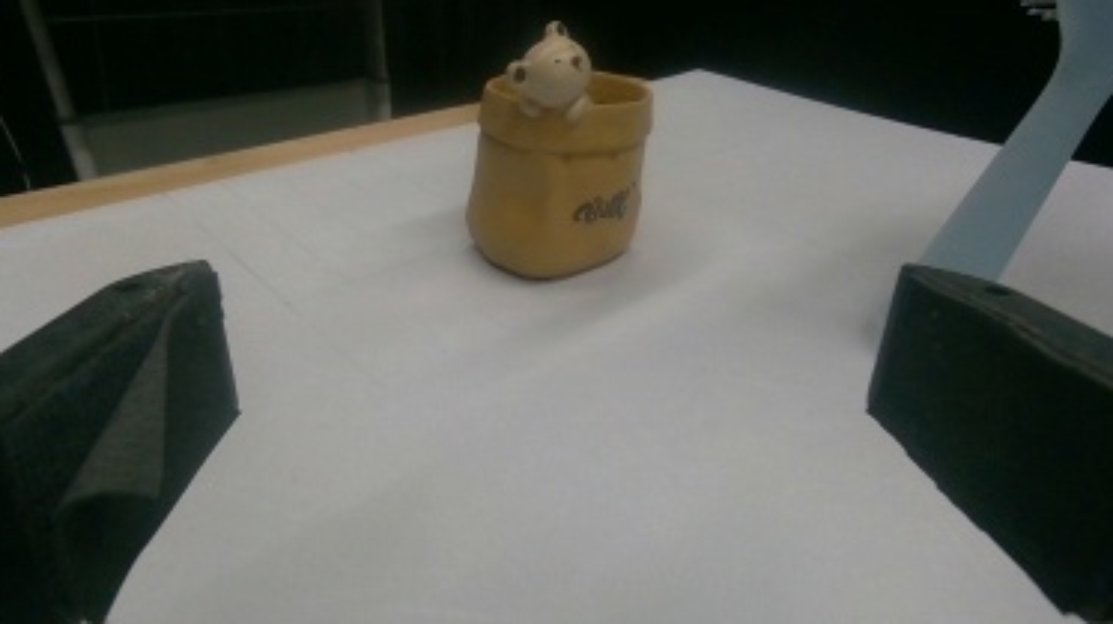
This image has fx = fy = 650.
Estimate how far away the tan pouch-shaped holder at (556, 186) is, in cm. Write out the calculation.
Actual size ≈ 7.4 cm
Opposite edges: (475, 163), (638, 183)
Apparent size = √((638 - 475)² + (183 - 163)²) = 164 px
Distance from the camera = focal length × actual size / apparent size = 650 × 7.4 / 164 = 29.3 cm
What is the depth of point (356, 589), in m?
0.16
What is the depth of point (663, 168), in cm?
42.8
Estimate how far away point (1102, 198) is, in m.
0.41
